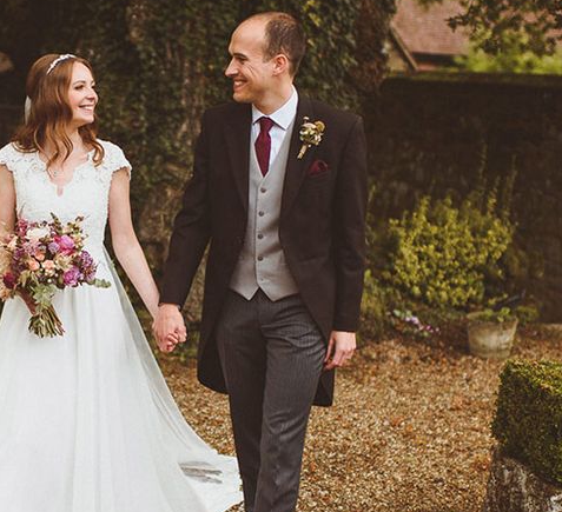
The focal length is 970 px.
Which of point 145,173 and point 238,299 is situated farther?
point 145,173

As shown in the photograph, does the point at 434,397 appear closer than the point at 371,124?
Yes

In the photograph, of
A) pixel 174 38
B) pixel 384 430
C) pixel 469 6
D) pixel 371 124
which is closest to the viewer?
pixel 384 430

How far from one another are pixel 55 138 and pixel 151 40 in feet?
15.2

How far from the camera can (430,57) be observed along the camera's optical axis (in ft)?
80.6

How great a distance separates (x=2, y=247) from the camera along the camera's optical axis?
3.86 metres

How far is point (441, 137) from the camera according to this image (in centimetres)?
1347

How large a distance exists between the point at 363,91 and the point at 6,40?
392cm

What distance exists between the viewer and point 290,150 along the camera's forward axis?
362cm

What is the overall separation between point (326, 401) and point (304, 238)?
70 cm

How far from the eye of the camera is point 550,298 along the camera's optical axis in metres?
12.0

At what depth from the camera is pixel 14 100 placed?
23.3 m

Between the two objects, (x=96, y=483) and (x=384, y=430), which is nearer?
(x=96, y=483)

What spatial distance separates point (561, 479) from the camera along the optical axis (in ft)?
14.0

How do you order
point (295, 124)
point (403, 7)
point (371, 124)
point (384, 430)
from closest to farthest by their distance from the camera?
point (295, 124) < point (384, 430) < point (371, 124) < point (403, 7)

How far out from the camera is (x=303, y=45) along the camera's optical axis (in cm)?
368

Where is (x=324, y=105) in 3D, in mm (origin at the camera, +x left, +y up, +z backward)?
(-166, 577, -3752)

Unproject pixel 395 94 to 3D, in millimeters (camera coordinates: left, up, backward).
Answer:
(-1622, 2293, -13983)

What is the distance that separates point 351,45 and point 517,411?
5.46 metres

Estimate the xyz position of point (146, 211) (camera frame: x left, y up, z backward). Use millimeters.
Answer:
(1188, 396, -8582)

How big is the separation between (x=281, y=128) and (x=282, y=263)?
504 mm

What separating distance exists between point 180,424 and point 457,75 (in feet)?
31.3

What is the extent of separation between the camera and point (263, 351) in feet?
12.4
